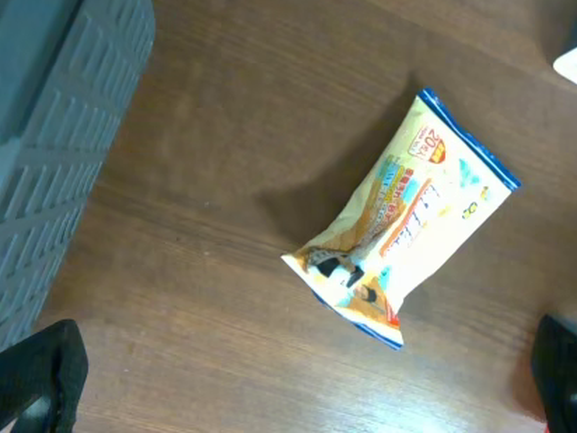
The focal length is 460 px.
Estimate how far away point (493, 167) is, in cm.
43.7
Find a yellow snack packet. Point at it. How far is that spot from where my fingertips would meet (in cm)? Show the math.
Where the fingertips would meet: at (308, 343), depth ~ 9.5 cm
Yellow snack packet: at (437, 185), depth ~ 41.4 cm
Forward = object depth - fingertip depth = 41.4 - 9.5 = 31.9 cm
Right of the fingertips ~ 11.4 cm
Down from the fingertips ~ -3.1 cm
Total distance = sqrt(forward**2 + right**2 + down**2) = sqrt(31.9**2 + 11.4**2 + (-3.1)**2) = 34.0 cm
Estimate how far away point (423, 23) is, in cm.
44.9
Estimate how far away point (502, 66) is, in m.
0.462
